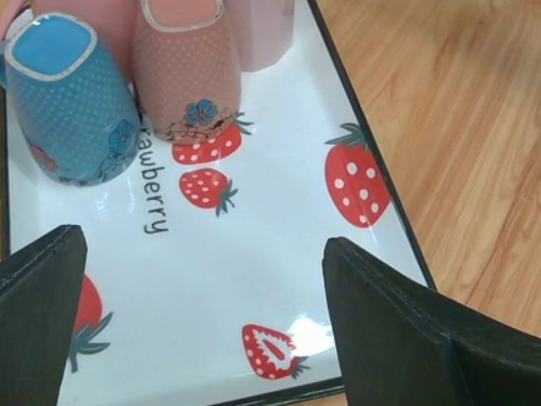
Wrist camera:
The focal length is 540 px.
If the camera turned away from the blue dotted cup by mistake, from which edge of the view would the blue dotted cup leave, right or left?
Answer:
left
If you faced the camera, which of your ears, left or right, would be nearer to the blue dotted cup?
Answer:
right
